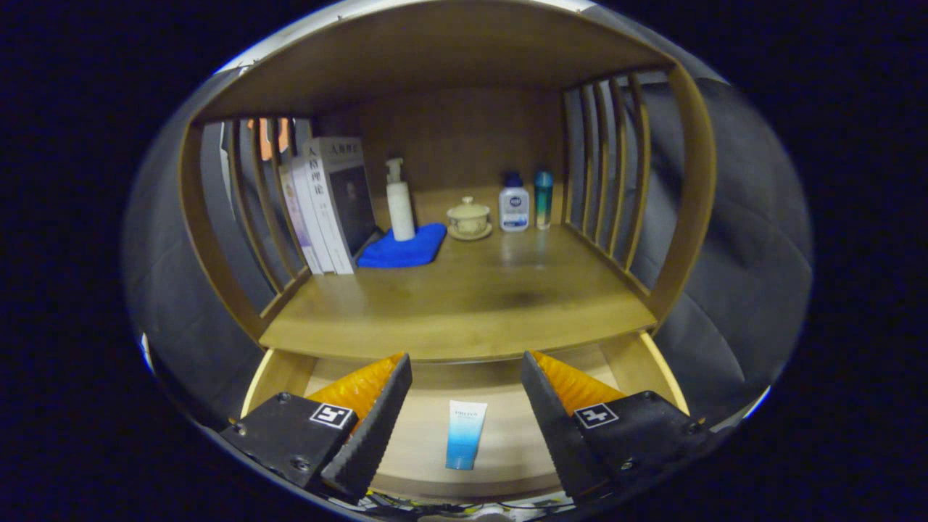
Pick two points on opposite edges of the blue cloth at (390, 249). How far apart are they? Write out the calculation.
Actual span: about 14.3 cm
Edge pixels: (362, 253), (441, 242)
Span in pixels = sqrt((441 - 362)^2 + (253 - 242)^2) = 80 px
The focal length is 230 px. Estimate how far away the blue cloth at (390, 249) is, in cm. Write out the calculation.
Depth = focal length * actual span / span in pixels = 230 * 14.3 / 80 = 41.1 cm
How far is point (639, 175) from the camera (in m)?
0.209
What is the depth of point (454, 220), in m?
0.422
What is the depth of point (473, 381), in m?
0.271
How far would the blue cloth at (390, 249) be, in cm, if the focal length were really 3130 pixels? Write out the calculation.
Depth = focal length * actual span / span in pixels = 3130 * 14.3 / 80 = 559.5 cm
